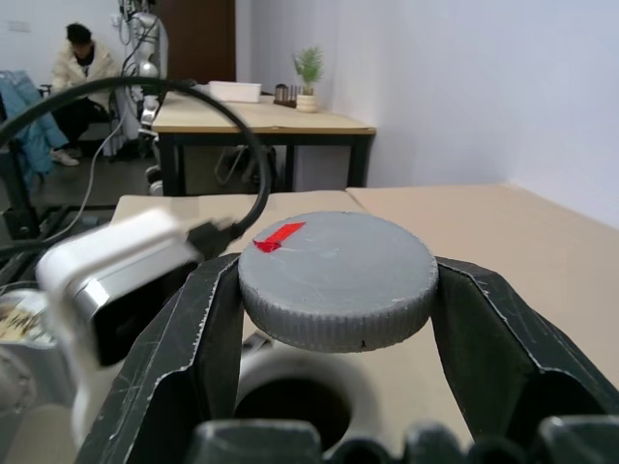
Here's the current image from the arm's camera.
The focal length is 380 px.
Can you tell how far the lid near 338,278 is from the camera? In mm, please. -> 86
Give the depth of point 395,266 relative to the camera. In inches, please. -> 3.5
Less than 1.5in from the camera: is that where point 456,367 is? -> No.
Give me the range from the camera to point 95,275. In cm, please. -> 11.8
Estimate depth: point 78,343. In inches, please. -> 4.9
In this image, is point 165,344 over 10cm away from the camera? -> No.
